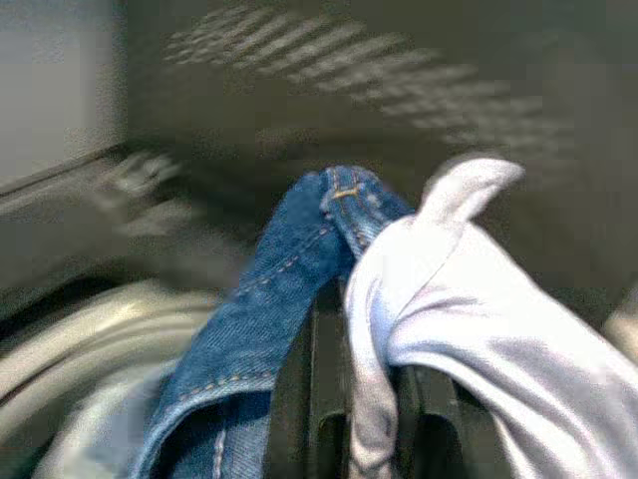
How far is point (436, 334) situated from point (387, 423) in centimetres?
2.0

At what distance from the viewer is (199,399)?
0.298ft

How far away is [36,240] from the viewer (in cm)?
32.5

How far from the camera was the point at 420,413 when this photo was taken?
0.069 meters

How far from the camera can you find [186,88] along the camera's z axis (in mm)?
309

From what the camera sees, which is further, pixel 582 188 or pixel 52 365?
pixel 52 365

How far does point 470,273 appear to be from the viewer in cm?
8.4

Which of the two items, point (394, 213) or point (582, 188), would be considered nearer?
point (394, 213)

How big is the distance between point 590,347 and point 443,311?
2.6cm

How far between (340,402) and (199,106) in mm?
292

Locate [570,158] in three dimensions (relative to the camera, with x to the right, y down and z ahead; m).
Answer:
(0.127, -0.039, 0.204)

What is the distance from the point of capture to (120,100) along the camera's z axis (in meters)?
0.340

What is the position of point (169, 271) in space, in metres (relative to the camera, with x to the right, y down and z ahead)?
(-0.136, 0.034, 0.364)

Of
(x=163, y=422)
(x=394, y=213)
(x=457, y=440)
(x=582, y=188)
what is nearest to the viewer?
(x=457, y=440)

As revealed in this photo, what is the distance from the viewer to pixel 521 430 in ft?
0.230

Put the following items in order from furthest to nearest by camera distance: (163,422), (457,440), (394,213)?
(394,213) → (163,422) → (457,440)

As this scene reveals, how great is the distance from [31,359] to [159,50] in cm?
28.0

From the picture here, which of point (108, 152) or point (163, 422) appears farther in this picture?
point (108, 152)

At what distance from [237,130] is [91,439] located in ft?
0.968

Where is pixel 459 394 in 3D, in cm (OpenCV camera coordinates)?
(2.5, 2.9, 7.3)

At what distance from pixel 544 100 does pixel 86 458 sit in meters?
0.423

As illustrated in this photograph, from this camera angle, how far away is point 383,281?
8.5cm

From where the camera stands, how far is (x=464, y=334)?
7.5 centimetres
